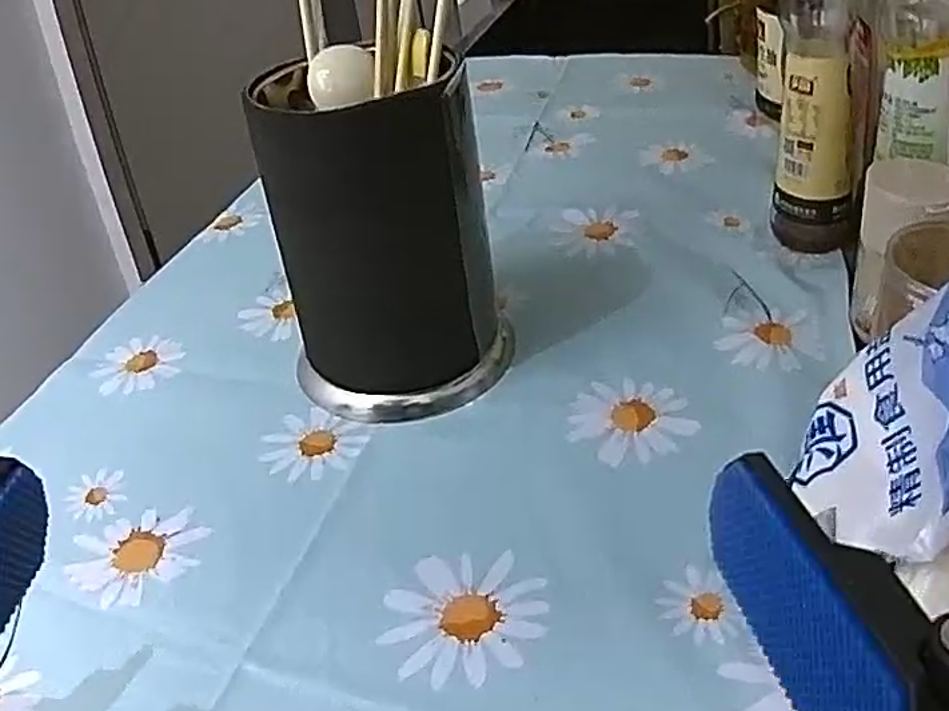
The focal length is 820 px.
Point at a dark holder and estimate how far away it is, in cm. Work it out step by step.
Position in the image: (379, 212)
Edge pixels: (280, 253), (485, 217)
Size in pixels = √((485 − 280)² + (253 − 217)²) = 208 px
True size ≈ 9.9 cm
Depth = focal length × true size ÷ size in pixels = 820 × 9.9 ÷ 208 = 39.0 cm
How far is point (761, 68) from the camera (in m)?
0.639
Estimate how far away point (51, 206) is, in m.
1.829
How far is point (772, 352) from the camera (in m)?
0.387
